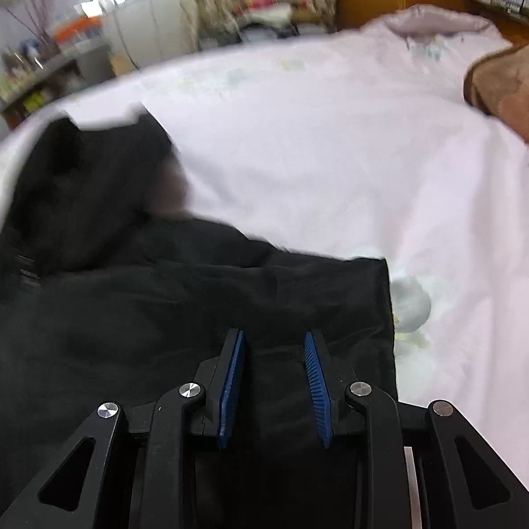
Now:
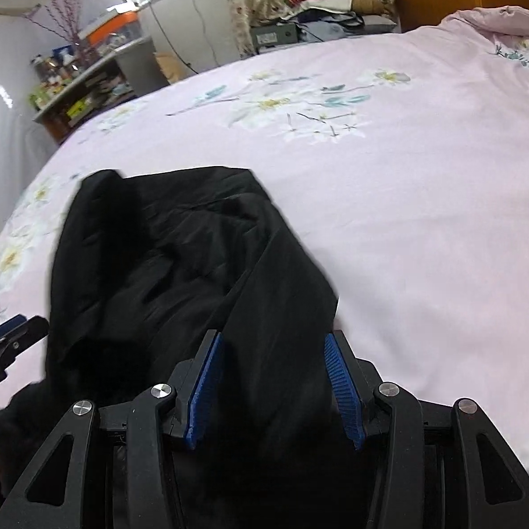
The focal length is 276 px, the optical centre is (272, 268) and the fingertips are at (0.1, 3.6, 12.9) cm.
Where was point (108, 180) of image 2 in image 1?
[62, 129]
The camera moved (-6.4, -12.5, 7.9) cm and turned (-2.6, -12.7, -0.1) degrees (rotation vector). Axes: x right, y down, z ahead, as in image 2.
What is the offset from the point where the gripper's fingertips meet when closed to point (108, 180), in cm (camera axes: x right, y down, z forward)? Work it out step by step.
In image 1: (62, 129)
Lens distortion: too large to triangulate
Depth by eye ≈ 21.0 cm
Right of the camera ≈ -15.0 cm
Down from the camera ≈ -8.1 cm
From the fingertips = (right, down, depth) − fingertips = (-15.0, -8.1, 21.0) − (0.1, 3.6, 12.9) = (-15.1, -11.7, 8.1) cm
Between the fingers? no
